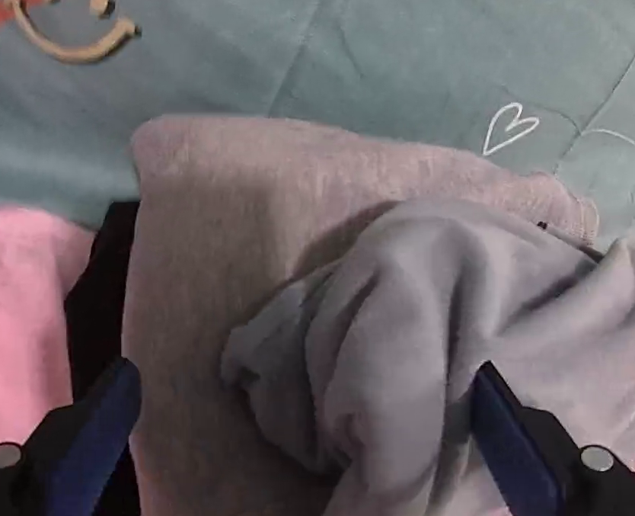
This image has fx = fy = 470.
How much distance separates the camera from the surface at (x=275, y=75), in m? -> Close to 0.249 meters.
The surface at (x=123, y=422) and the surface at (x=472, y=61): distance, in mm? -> Around 268 millimeters, point to point.
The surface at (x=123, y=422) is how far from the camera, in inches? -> About 3.8 inches.
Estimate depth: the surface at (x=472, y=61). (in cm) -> Maybe 26.0 centimeters.
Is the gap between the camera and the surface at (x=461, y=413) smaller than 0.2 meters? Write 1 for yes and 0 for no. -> 1
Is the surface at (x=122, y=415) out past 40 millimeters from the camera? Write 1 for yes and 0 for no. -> 1
